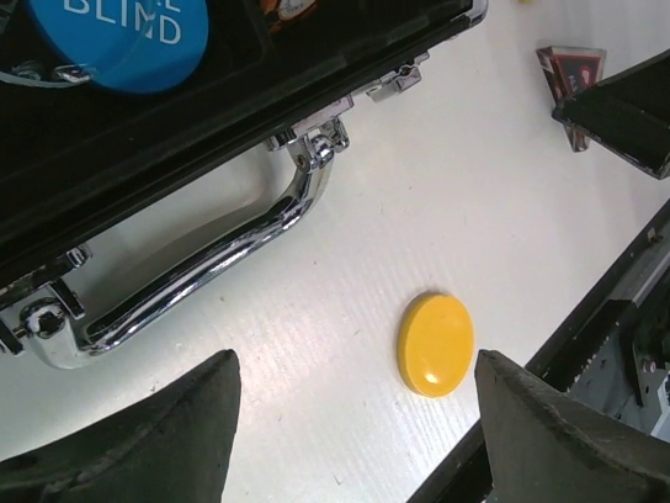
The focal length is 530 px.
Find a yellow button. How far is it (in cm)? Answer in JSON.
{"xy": [435, 344], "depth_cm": 25.4}
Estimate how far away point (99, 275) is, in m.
0.159
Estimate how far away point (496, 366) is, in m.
0.127
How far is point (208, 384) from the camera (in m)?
0.116
